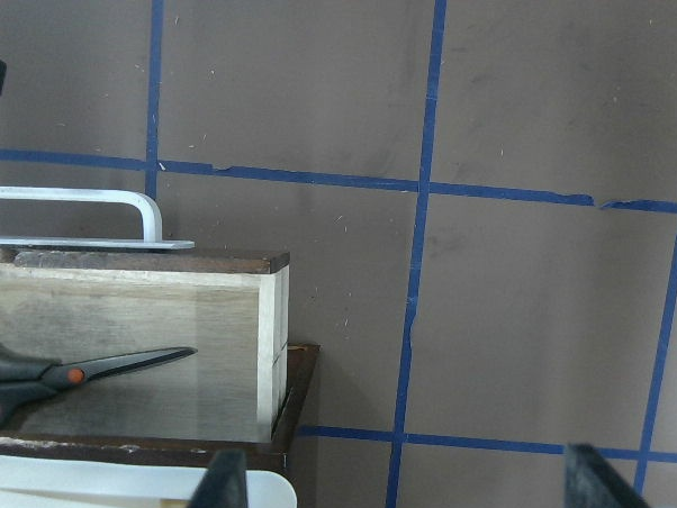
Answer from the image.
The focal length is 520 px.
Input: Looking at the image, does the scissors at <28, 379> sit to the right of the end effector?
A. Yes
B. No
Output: B.
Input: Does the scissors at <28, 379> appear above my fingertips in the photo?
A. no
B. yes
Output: B.
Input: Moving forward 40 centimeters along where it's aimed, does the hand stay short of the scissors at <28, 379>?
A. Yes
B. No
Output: B.
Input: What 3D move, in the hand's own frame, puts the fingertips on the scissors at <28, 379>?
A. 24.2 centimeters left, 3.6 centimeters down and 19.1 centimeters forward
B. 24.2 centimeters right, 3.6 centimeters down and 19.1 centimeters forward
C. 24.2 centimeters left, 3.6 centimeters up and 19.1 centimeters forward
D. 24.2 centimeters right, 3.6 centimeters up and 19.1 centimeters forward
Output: A.
